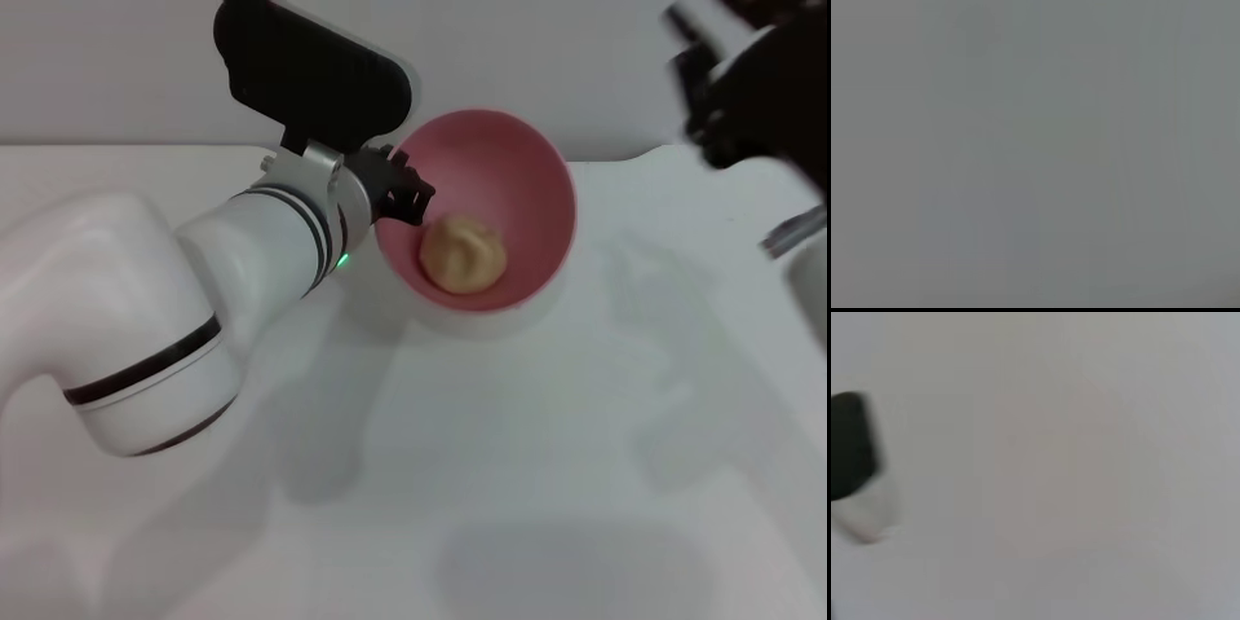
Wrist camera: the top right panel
Would point (x=1230, y=267) be more than 70 cm from the camera in this shot? -> No
Depth of point (x=1132, y=5) from the viewer? -> It's roughly 31.3 cm from the lens.
Which is closest to the camera between point (x=1214, y=260) and point (x=1167, y=47)? -> Point (x=1167, y=47), by the look of it.
what depth is point (x=836, y=128) at -> Estimated at 28.4 cm.
Roughly how far is point (x=1230, y=267) from point (x=1132, y=5) in the actual scene? -> Straight line: 14.2 cm.
Tell me how far into the scene point (x=1070, y=181) sits, measured from the camera. -> About 33.4 cm.
How long would a straight line from point (x=1214, y=260) to point (x=836, y=128) be? -> Roughly 18.4 cm.
Give the depth of point (x=1124, y=276) relative to the camera. -> The camera is 36.9 cm from point (x=1124, y=276).
